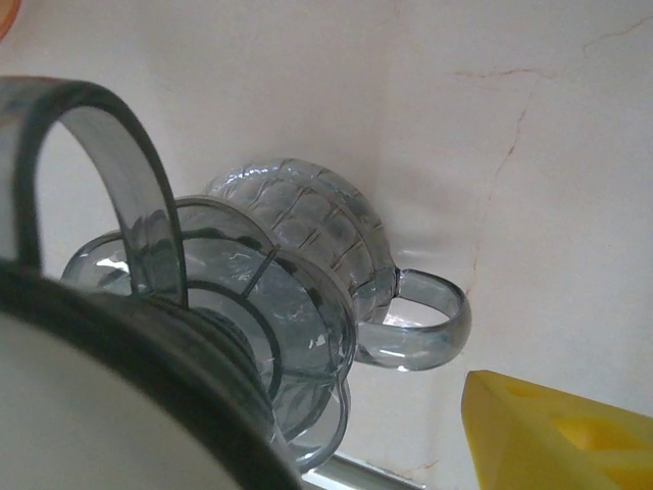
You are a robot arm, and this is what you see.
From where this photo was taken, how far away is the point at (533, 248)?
approximately 195 millimetres
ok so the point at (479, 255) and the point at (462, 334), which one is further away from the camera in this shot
the point at (479, 255)
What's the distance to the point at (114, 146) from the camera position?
approximately 68 millimetres
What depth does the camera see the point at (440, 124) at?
approximately 188 millimetres
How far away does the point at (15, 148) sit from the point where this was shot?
approximately 47 millimetres
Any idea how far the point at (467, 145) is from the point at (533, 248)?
approximately 60 millimetres
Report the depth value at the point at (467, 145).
approximately 189 millimetres
